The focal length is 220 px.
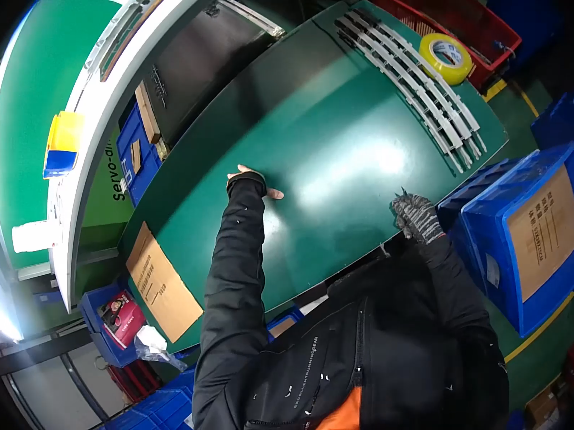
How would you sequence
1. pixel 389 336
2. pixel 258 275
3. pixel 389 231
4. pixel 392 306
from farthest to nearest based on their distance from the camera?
pixel 389 231 → pixel 258 275 → pixel 392 306 → pixel 389 336

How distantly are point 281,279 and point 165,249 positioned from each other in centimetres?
44.6

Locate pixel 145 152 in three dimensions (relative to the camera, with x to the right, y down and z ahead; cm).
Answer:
(-63.9, -28.6, 81.1)

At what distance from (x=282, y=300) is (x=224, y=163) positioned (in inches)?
15.51

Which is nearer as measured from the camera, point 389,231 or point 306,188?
point 389,231

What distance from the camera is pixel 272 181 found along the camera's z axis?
20.80 inches

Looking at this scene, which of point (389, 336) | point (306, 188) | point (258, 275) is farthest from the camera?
point (306, 188)

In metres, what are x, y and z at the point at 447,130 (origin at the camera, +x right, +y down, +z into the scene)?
(0.317, -0.171, 0.326)

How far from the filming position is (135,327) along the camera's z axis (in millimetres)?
784

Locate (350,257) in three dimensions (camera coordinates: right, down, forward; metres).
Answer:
(0.142, 0.095, 0.468)

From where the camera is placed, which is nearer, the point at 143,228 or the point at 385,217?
the point at 385,217

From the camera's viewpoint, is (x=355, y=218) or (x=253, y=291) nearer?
(x=253, y=291)

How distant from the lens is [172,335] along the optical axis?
2.416 feet

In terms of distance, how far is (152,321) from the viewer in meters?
0.79

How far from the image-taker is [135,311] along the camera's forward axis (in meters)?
0.80

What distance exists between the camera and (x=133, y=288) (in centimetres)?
85.1

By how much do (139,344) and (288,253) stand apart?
1186mm

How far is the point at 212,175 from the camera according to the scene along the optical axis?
583 mm

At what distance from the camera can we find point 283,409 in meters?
0.16

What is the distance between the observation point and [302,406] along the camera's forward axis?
154mm

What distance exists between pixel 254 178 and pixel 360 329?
31.9cm

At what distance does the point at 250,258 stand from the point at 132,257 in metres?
0.77

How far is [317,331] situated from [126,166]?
1151mm
